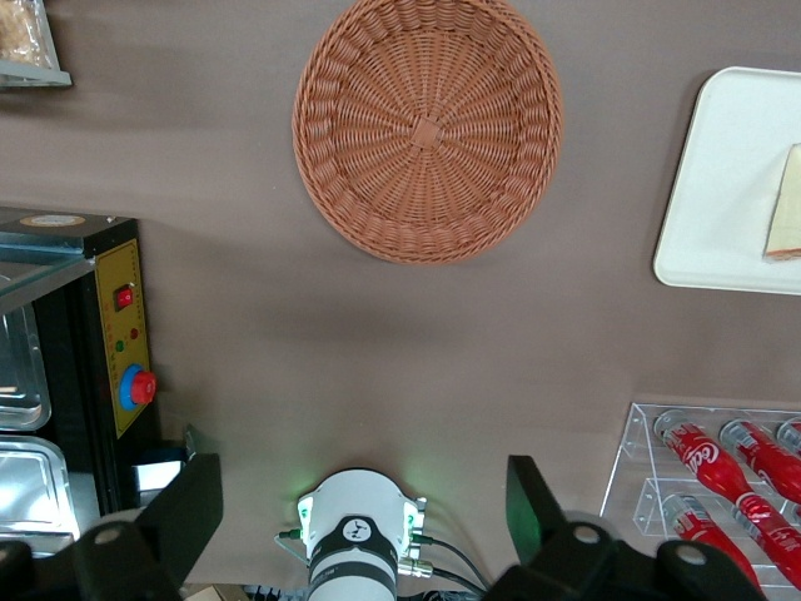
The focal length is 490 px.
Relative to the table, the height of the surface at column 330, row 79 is 0.034 m.
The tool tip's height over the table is 0.479 m.
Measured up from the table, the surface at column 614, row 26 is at 0.000 m.
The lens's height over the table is 0.614 m.
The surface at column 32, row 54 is 0.038 m above the table.
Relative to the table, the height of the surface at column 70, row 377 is 0.133 m.
